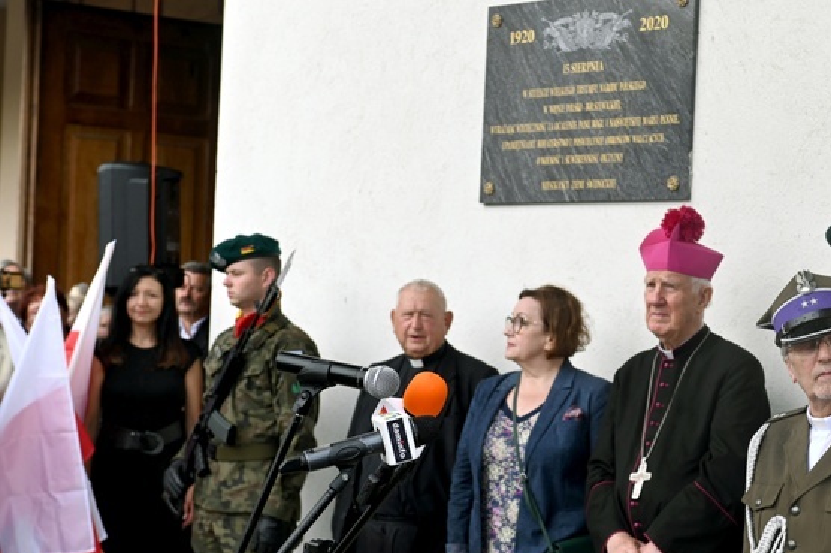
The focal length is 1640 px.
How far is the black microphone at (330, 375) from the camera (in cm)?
387.7
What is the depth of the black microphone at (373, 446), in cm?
363.3
